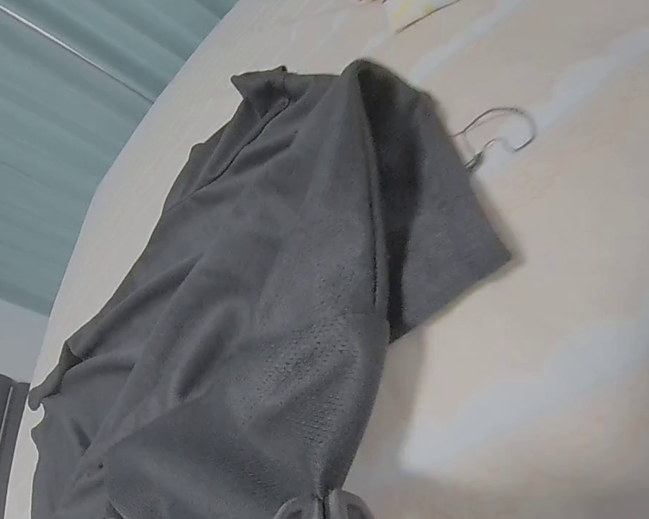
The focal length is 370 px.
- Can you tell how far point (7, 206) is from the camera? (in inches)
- 63.0 inches
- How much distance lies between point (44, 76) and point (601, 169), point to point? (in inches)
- 72.8 inches
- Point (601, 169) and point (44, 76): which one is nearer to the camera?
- point (601, 169)
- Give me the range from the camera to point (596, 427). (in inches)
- 2.7 inches
